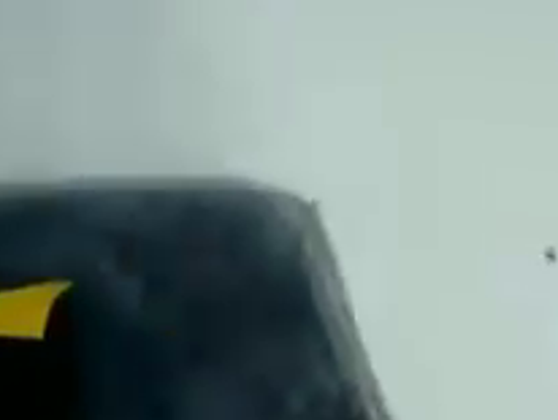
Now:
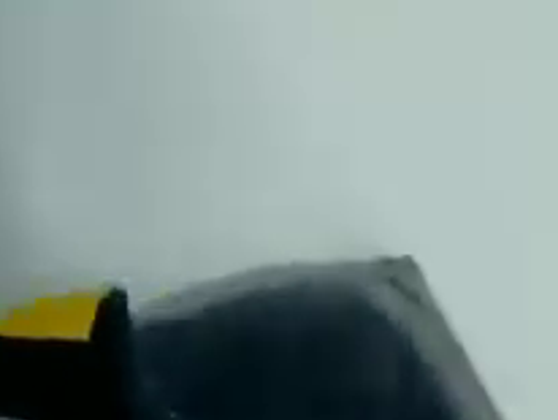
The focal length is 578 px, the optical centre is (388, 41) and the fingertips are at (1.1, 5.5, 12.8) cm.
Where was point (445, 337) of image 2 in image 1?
[326, 252]
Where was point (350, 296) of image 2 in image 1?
[258, 202]
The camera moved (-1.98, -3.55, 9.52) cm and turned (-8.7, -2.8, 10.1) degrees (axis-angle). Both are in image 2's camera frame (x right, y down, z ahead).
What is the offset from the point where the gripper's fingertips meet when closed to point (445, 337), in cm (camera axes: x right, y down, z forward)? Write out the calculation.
In image 1: (326, 252)
Lens distortion: large, but it mostly cancels out here
Corrected for the turn = (326, 252) rotated by (8.7, 2.8, -10.1) degrees = (385, 162)
Parallax in y = 162 − 337 = -175 px
Pixels from centre = 162 − 41 = 121 px
Depth = (focal length × move down − pixels from centre × move ahead) ÷ parallax = (578 × (-3.55) − 121 × 9.52) ÷ (-175) = (-2051.9 − 1151.92) ÷ (-175) = -3203.82 ÷ (-175) = 18.3 cm
Right of the camera ≈ 2.0 cm
Down from the camera ≈ 10.4 cm
Offset = (right, down, depth) − fingertips = (2.0, 10.4, 18.3) − (1.1, 5.5, 12.8) = (0.9, 4.9, 5.5) cm
Between the fingers? no
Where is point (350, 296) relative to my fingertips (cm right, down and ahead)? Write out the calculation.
In image 1: (258, 202)
Lens distortion: large, but it mostly cancels out here
Corrected for the turn = (258, 202) rotated by (8.7, 2.8, -10.1) degrees = (312, 127)
Parallax in y = 127 − 296 = -169 px
Pixels from centre = 127 − 41 = 86 px
Depth = (focal length × move down − pixels from centre × move ahead) ÷ parallax = (578 × (-3.55) − 86 × 9.52) ÷ (-169) = (-2051.9 − 818.72) ÷ (-169) = -2870.62 ÷ (-169) = 17.0 cm
Right of the camera ≈ -1.2 cm
Down from the camera ≈ 8.1 cm
Offset = (right, down, depth) − fingertips = (-1.2, 8.1, 17.0) − (1.1, 5.5, 12.8) = (-2.3, 2.6, 4.2) cm
Between the fingers? no
